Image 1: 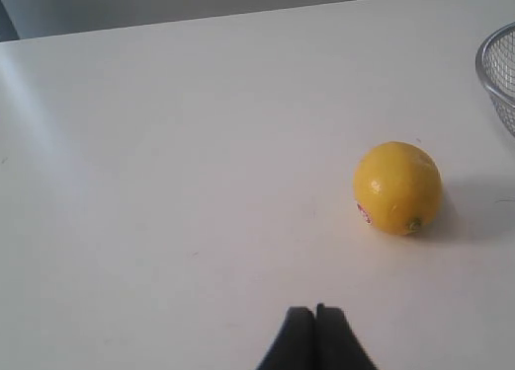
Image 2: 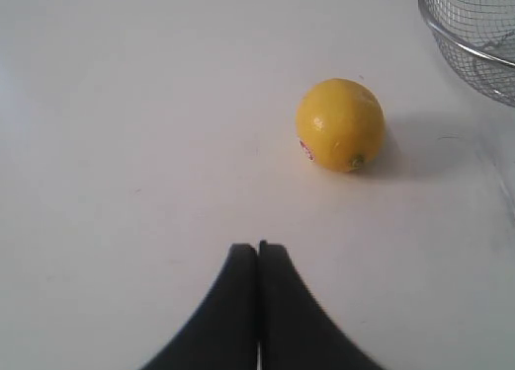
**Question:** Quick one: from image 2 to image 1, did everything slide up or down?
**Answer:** down

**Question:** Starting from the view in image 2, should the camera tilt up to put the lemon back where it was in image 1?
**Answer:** yes

